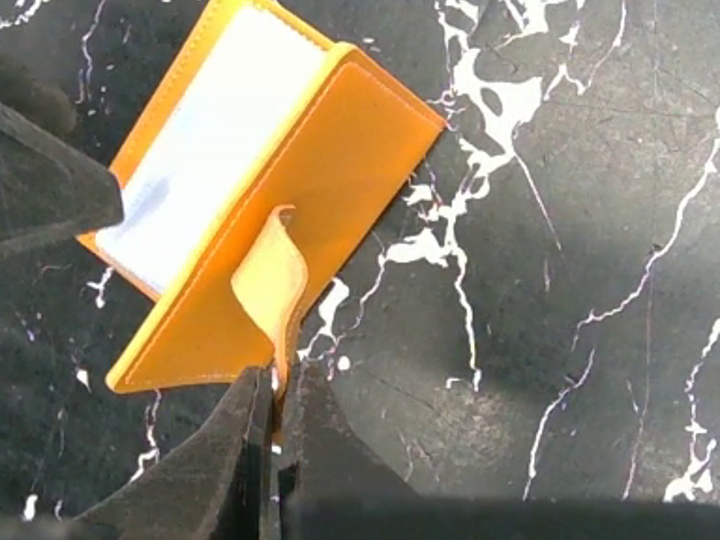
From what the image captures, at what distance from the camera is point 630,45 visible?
0.24 m

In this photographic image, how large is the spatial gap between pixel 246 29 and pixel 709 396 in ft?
0.58

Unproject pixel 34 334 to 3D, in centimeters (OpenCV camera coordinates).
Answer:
(-12.0, 2.4, 29.4)

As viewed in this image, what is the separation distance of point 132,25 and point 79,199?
0.11 m

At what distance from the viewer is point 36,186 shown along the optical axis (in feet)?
0.58

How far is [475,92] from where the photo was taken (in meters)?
0.25

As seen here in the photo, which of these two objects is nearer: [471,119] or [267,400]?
[267,400]

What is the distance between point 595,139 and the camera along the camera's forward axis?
0.798 ft

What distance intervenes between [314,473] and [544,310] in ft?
0.56

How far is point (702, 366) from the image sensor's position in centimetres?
24.2

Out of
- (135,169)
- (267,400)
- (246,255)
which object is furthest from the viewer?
(135,169)

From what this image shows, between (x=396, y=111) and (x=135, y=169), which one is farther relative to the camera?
(x=135, y=169)

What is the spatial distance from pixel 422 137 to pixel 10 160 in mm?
114

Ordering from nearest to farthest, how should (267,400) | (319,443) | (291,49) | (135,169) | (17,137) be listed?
(319,443) < (267,400) < (17,137) < (291,49) < (135,169)

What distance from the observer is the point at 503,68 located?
0.25 m

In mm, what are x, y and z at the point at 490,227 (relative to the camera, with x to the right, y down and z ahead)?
(40, -13, 252)

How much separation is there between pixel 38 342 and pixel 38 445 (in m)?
0.04

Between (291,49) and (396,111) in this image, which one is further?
(291,49)

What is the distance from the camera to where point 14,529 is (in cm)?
3.2

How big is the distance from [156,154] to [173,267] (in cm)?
3.8

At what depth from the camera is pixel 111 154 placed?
0.28m

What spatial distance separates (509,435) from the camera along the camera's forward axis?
0.26m

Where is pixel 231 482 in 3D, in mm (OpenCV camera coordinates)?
(-14, 23, 87)
